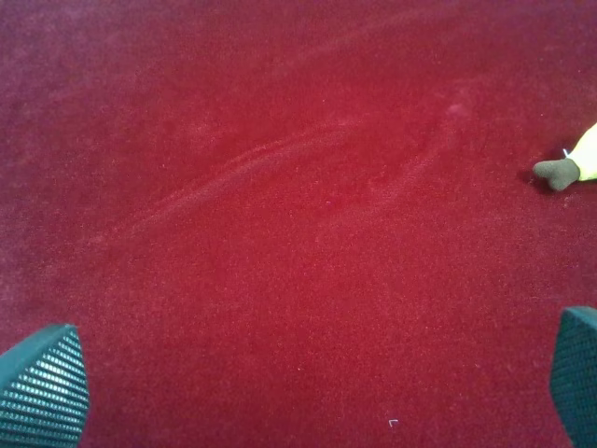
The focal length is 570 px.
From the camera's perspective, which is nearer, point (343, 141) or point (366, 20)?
point (343, 141)

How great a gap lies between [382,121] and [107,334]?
11.02 inches

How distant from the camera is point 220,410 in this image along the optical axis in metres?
0.360

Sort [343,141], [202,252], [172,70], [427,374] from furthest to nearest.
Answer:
[172,70]
[343,141]
[202,252]
[427,374]

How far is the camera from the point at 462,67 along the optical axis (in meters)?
0.529

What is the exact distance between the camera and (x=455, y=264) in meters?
0.413

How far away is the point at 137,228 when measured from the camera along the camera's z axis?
43.9cm

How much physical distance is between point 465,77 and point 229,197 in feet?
0.802

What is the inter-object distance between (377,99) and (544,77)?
153 mm

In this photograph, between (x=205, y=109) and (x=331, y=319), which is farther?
(x=205, y=109)

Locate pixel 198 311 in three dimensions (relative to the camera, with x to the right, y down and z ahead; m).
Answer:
(-0.072, 0.060, 0.399)

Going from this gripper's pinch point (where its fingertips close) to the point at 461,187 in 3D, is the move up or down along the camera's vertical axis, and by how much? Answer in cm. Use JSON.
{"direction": "up", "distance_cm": 5.8}

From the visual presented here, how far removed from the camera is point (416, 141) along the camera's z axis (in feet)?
1.571

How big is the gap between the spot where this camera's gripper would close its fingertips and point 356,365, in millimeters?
263

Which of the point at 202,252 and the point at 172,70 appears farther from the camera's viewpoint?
the point at 172,70

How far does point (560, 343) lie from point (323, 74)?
443mm

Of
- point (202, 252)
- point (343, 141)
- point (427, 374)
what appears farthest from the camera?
point (343, 141)

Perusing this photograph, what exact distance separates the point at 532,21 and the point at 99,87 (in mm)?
419

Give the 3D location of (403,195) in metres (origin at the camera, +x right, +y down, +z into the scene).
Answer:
(0.080, -0.024, 0.448)

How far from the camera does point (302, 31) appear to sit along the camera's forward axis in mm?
564

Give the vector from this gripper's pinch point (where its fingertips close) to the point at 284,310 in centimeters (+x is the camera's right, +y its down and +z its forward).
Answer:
(-1.6, 3.1, 27.7)

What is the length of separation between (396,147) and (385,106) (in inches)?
1.88

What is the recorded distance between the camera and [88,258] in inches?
16.76

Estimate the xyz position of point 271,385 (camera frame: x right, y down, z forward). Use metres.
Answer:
(-0.019, 0.103, 0.368)

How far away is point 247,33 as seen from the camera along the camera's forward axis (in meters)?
0.564

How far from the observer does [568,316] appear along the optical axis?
0.114 metres

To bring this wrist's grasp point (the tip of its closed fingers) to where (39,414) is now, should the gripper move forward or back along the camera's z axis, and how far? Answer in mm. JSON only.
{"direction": "back", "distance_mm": 18}
